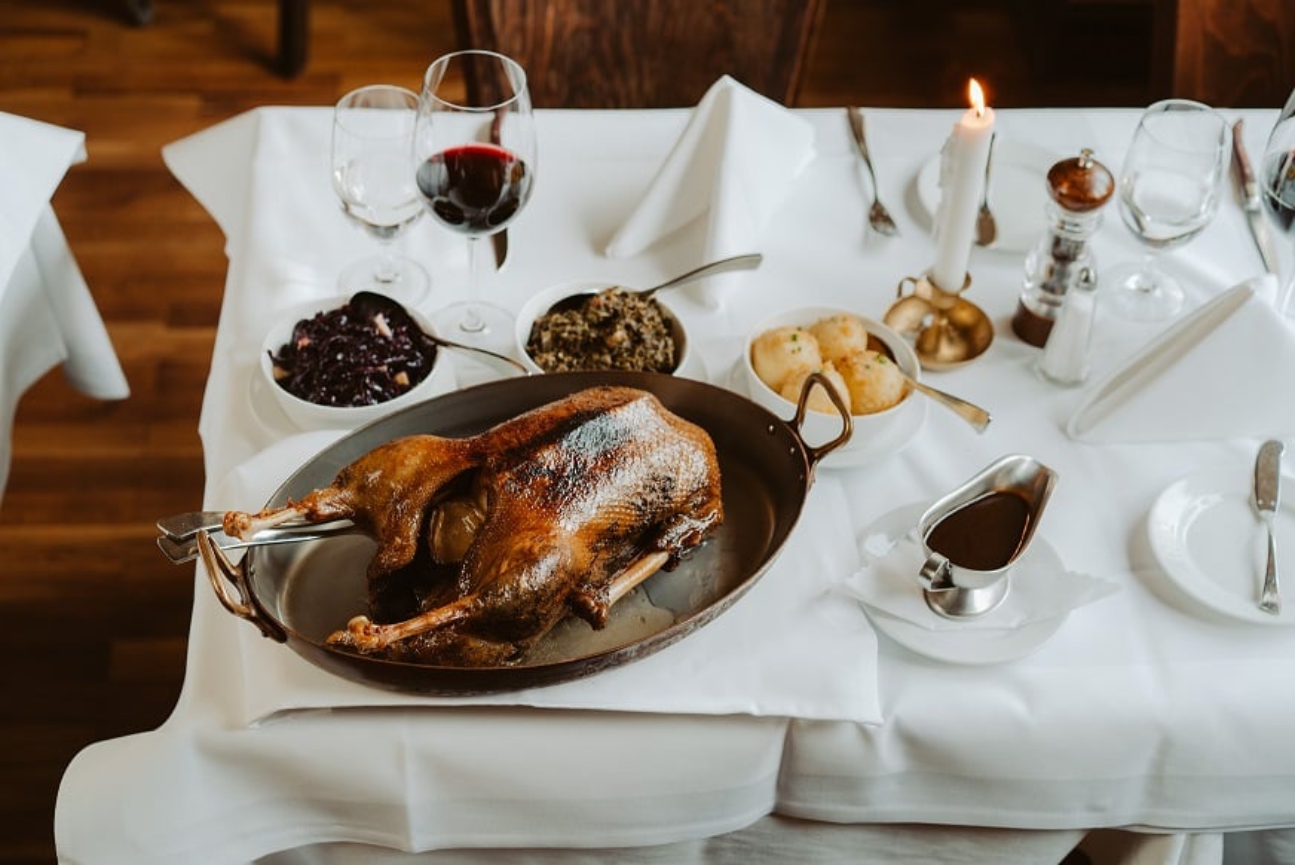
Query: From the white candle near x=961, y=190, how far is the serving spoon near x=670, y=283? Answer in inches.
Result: They're about 9.6 inches apart.
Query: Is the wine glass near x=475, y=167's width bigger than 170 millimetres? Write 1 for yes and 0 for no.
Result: 0
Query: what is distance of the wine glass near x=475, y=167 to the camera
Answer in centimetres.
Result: Around 152.6 centimetres.
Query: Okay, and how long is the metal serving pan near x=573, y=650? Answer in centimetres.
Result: Looks like 42.6 centimetres.
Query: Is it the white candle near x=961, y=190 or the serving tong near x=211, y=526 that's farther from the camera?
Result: The white candle lies farther out.
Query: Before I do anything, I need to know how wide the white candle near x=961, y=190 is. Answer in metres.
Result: Roughly 0.029 metres.
